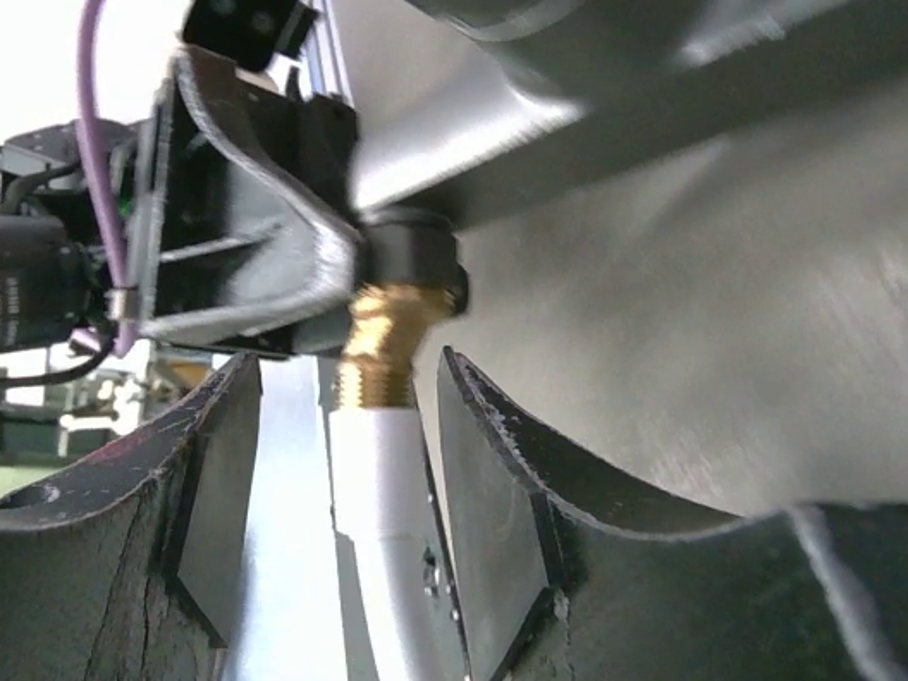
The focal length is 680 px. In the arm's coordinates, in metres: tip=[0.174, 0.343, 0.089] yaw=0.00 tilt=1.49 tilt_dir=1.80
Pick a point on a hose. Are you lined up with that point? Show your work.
Hose: at (389, 582)
Where the gripper would land if it went straight down: (645, 402)
Error right in the picture ≈ -0.017 m
Error up in the picture ≈ -0.043 m
Picture right, in the arm's axes = (cos(yaw), sin(yaw)) = (cos(0.00), sin(0.00)) = (1.000, 0.000)
Picture up, in the arm's axes = (-sin(yaw), cos(yaw)) = (0.000, 1.000)
Move = error right * picture right + error up * picture up = -0.017 * (1.000, 0.000) + (-0.043) * (0.000, 1.000) = (-0.017, -0.043) m
Target = tip + move = (0.174, 0.343) + (-0.017, -0.043) = (0.157, 0.300) m
Distance to move = sqrt((-0.017)^2 + (-0.043)^2) = 0.046 m
Lined up (within 0.02 m)? 0.046 >= 0.02, so no
